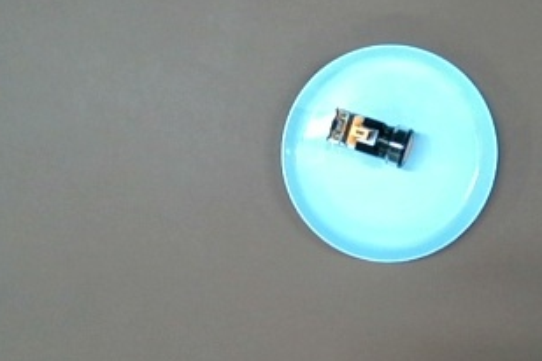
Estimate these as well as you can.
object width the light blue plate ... 7.3 in.
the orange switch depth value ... 22.1 in.
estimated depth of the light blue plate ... 23.7 in.
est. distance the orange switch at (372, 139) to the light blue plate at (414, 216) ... 3.3 in.
